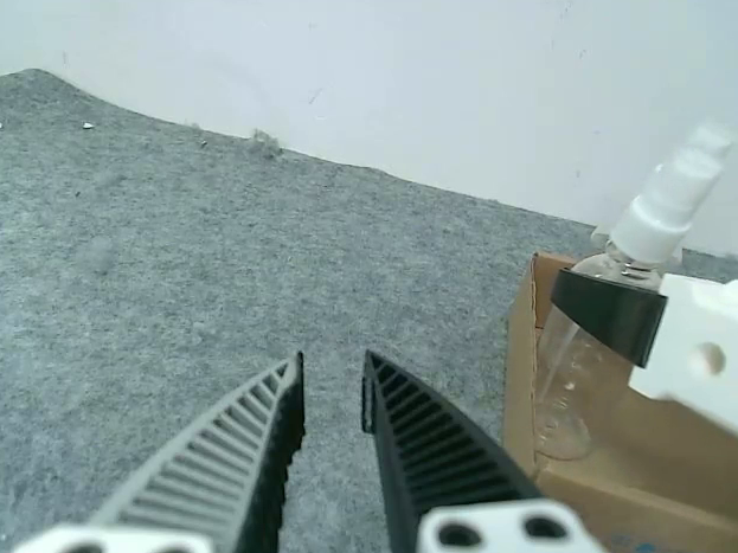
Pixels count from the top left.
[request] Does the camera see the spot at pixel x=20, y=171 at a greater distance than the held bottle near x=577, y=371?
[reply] yes
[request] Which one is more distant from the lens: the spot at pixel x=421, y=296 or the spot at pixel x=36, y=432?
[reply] spot at pixel x=421, y=296
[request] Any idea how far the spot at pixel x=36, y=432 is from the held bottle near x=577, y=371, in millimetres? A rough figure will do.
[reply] 235
